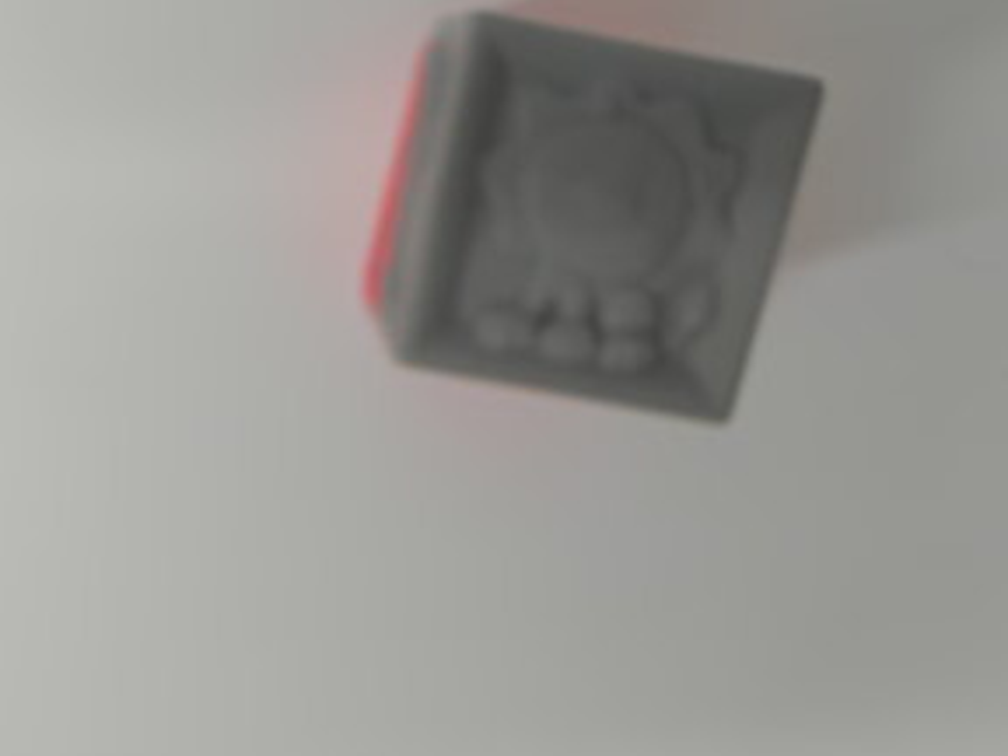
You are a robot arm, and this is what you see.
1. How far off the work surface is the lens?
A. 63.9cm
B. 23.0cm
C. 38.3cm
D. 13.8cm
C. 38.3cm
